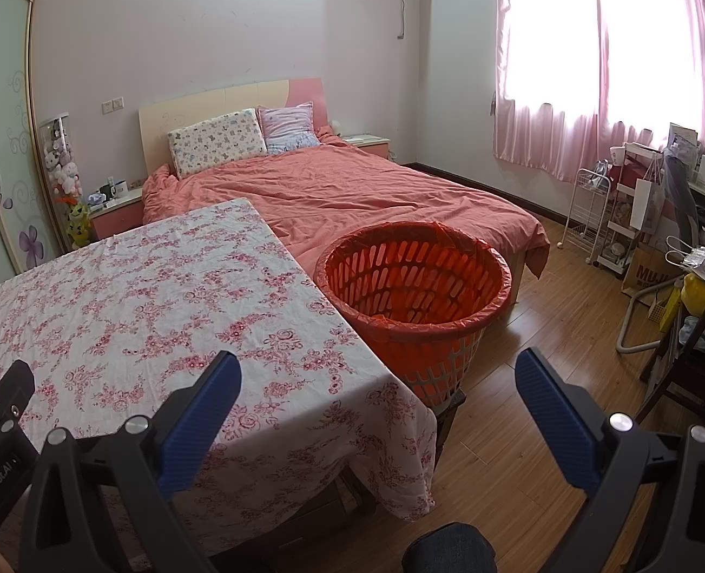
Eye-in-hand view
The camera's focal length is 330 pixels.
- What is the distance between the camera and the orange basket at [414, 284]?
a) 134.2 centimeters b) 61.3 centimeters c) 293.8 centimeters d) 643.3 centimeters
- b
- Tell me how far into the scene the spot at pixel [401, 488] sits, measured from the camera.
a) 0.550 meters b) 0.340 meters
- b
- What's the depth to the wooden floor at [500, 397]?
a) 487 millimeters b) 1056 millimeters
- b
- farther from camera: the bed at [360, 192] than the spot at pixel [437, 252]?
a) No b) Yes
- b
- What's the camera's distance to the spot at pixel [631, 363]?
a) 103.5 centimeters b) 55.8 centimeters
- a
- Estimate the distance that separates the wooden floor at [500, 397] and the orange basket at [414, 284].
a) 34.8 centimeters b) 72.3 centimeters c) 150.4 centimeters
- b
